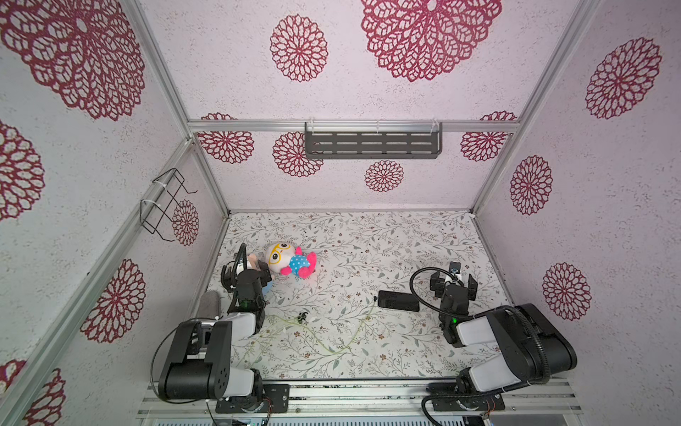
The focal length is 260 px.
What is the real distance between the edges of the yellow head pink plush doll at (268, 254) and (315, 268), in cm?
18.6
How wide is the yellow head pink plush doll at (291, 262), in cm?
11.2
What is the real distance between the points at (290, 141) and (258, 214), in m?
0.391
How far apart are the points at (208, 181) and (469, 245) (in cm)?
113.5
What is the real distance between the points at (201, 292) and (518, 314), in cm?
100.5
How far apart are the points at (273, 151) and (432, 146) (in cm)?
60.5
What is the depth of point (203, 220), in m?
1.098
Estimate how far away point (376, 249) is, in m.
1.100
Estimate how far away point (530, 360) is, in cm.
44.5
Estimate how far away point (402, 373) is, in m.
0.800
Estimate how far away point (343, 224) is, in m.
1.191
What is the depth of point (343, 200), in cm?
125.3
